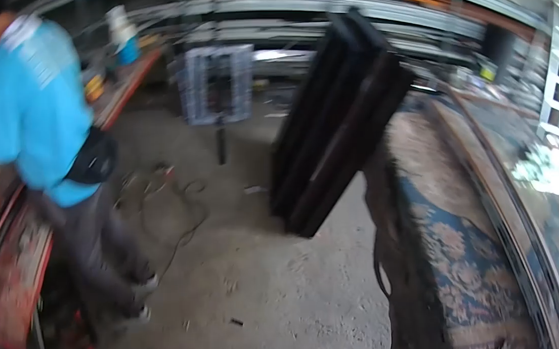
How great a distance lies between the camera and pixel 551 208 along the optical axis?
3.202 feet

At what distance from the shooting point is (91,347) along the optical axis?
3.766ft

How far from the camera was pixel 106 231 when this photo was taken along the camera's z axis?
3.541 ft

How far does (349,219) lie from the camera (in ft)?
5.99

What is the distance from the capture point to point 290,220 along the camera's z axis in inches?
66.61

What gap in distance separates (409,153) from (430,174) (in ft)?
0.40

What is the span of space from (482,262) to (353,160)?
2.536 ft

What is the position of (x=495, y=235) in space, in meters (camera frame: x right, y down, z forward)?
(0.746, 0.190, 0.875)

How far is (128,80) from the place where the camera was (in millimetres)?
1528

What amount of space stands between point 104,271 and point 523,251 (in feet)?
5.23

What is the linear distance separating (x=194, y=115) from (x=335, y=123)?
62.50 inches

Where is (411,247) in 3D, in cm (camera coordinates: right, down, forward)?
(41.1, 21.9, 89.0)

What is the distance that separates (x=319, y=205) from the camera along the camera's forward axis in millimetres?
1561

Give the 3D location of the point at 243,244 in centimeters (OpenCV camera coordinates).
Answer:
(-19.8, 37.3, 164.8)

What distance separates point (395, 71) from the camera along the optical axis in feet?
3.58

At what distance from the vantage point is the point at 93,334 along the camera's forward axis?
46.55 inches
